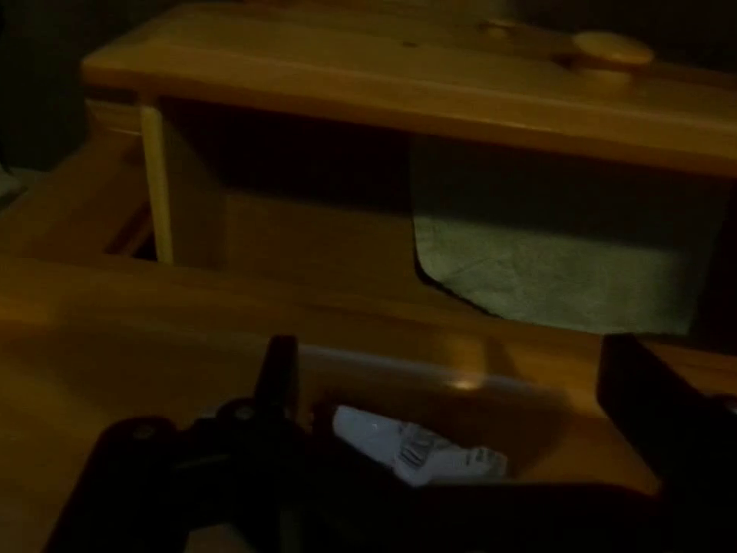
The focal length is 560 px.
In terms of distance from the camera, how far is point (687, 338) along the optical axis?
0.471 metres

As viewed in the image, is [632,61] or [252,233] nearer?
[632,61]

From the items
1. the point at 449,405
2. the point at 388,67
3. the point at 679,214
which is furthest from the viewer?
the point at 679,214

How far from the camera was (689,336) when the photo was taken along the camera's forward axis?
465mm

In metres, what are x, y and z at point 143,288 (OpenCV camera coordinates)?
(-0.090, 0.005, 0.221)

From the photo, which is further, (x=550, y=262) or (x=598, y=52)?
(x=550, y=262)

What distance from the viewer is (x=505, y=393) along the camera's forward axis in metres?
0.214

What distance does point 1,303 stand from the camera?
210 millimetres

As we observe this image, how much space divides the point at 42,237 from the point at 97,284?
14.0cm

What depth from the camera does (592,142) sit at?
262 millimetres

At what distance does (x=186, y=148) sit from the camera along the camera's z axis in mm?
335

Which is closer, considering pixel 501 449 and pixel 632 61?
pixel 501 449

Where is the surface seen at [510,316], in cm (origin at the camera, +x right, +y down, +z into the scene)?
(11.5, 3.3, 46.3)

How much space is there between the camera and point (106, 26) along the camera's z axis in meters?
0.933

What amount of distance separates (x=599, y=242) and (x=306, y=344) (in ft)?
0.971

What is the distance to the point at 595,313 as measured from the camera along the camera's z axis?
1.497 ft

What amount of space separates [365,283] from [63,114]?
851 mm

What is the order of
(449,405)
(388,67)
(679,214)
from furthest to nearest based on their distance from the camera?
(679,214), (388,67), (449,405)

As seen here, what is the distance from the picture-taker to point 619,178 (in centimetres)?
40.4

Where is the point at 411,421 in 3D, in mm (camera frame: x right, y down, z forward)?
(17, 57, 222)

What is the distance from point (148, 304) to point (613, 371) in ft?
0.538

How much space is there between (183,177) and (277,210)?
11.8 cm

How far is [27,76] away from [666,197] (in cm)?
105.8
